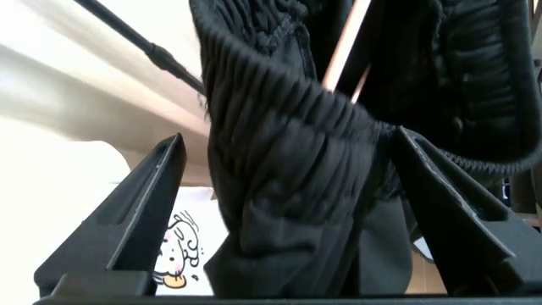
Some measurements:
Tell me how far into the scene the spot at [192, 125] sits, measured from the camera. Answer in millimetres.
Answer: 989
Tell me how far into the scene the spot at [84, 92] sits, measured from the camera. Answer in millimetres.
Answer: 558
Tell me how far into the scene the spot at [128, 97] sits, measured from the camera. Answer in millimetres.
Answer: 666
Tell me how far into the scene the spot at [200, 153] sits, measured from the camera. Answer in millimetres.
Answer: 1092
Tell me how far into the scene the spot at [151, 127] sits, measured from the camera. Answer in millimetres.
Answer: 782
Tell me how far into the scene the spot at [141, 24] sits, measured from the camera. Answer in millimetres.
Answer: 732
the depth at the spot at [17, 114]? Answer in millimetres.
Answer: 482
